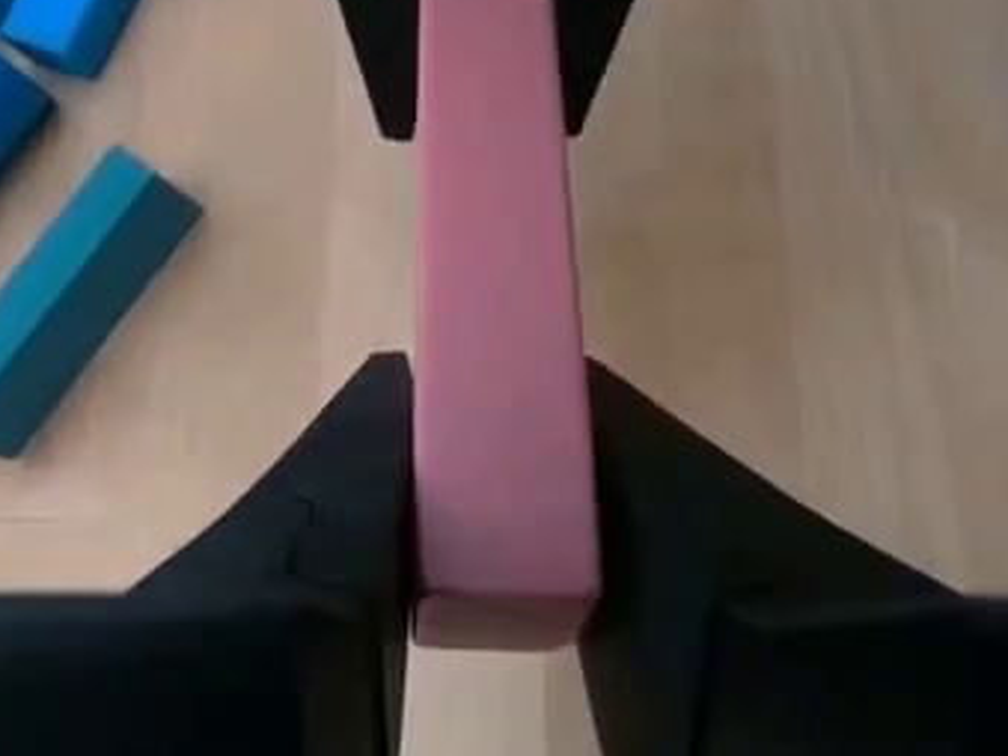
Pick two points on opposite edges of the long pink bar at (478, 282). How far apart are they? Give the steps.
Real size: about 1.3 cm
Edge pixels: (420, 282), (575, 282)
Apparent size = 575 - 420 = 155 px
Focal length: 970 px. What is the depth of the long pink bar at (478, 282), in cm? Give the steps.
Distance = focal length * real size / apparent size = 970 * 1.3 / 155 = 8.1 cm
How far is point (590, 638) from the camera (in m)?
0.087
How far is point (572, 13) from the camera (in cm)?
10.4
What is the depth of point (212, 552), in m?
0.064
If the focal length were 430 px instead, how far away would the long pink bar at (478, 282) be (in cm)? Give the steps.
Distance = focal length * real size / apparent size = 430 * 1.3 / 155 = 3.6 cm
